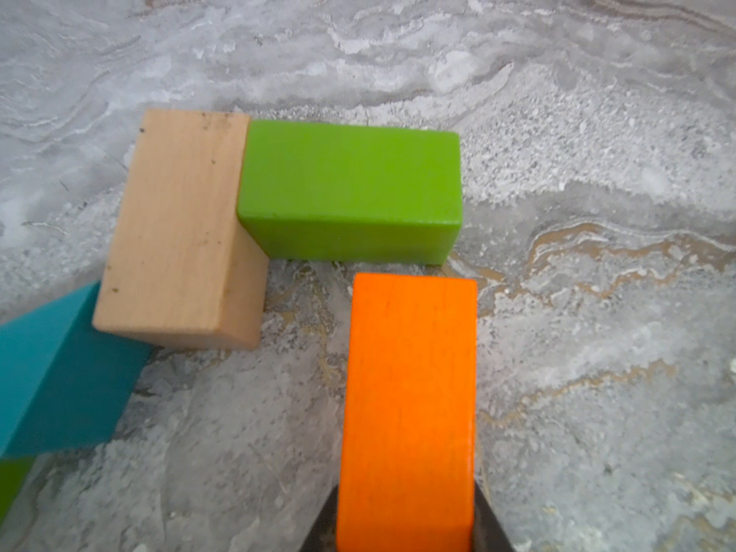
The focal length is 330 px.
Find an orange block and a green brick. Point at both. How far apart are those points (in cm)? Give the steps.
Orange block: pixel (406, 481), depth ≈ 7.4 cm
Green brick: pixel (347, 193), depth ≈ 8.9 cm
Offset in the image plane ≈ 6.6 cm
Depth offset = 8.9 − 7.4 = 1.5 cm
Total distance = √(offset in the image plane² + depth offset²) = √(6.6² + 1.5²) = 6.8 cm
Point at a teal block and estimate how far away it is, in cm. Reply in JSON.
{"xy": [36, 383], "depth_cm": 7.3}
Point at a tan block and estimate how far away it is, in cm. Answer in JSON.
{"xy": [184, 274], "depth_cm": 8.1}
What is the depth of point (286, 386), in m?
0.10
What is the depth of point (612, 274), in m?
0.12
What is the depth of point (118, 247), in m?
0.08
